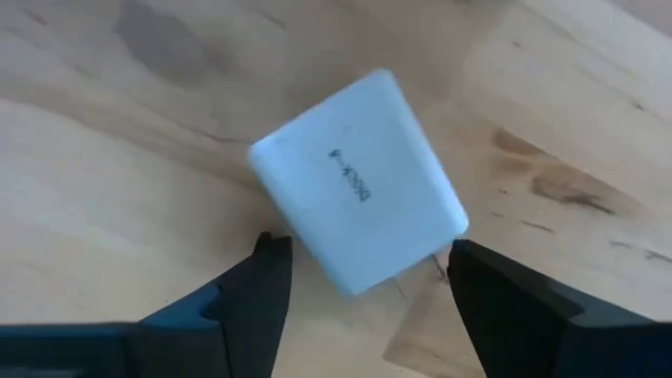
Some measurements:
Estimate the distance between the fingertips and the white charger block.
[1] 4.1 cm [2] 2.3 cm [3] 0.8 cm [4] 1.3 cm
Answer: 1
